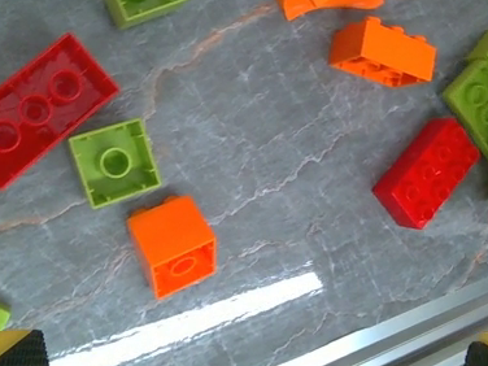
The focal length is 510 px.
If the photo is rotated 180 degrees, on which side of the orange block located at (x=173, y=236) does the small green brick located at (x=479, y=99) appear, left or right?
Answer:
Left
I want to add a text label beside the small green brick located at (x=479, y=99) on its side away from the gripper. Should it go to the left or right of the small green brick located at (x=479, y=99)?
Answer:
Right
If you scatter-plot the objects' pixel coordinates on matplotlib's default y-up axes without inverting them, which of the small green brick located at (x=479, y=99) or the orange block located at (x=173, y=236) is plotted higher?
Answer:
The orange block
